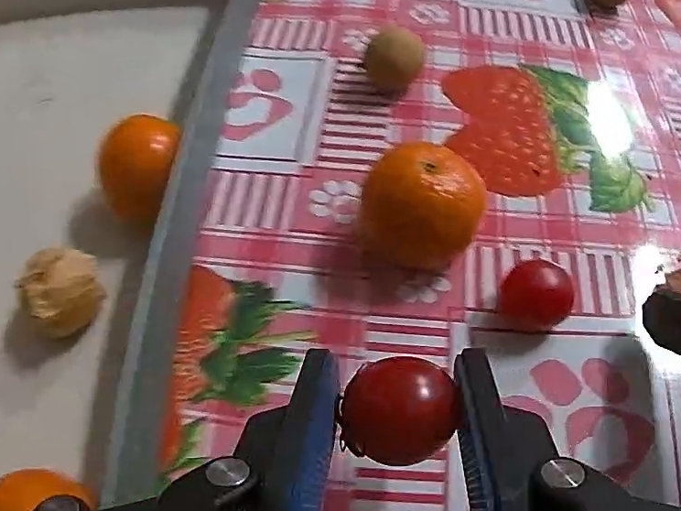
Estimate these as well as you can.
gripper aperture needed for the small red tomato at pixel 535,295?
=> Roughly 23 mm.
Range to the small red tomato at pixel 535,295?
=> Roughly 161 mm.
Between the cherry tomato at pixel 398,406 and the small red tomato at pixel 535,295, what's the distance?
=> Roughly 66 mm.
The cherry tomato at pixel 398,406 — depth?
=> Roughly 111 mm.
